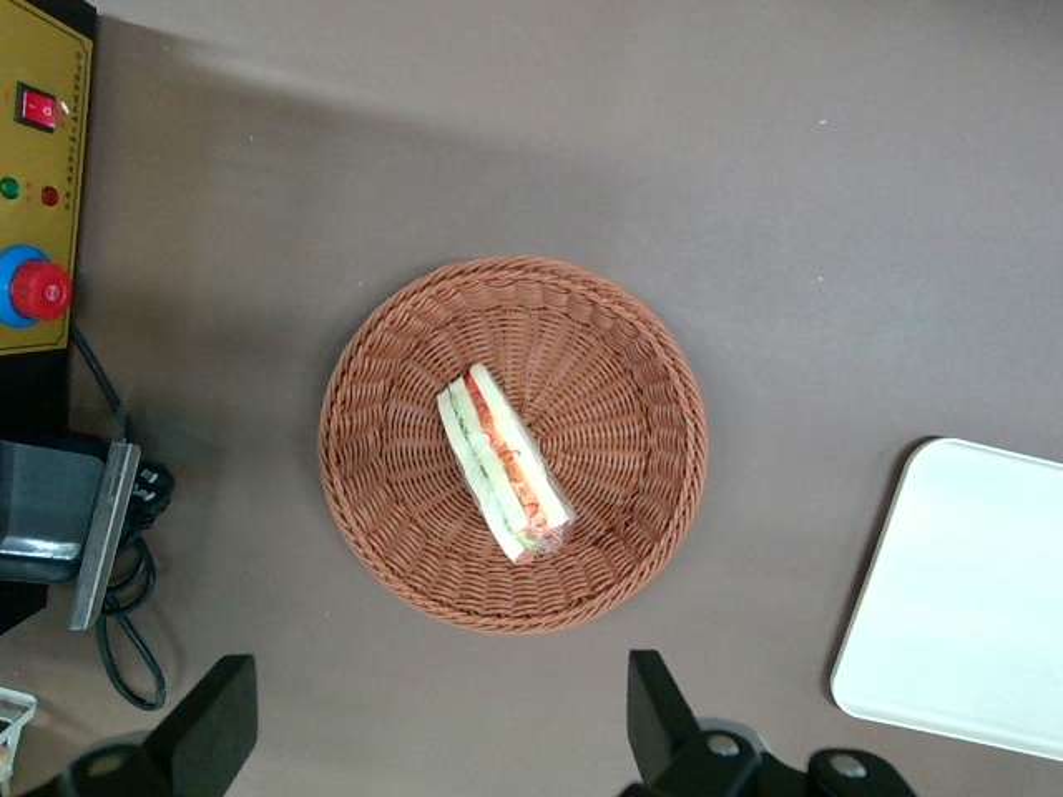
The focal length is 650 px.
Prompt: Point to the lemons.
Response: The camera can't see the lemons from here.

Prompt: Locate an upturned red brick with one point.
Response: This photo doesn't show any upturned red brick.

Prompt: Quick check: width of the round reddish-brown woven wicker basket @ (406, 567)? Tell me briefly.
Response: 0.291 meters

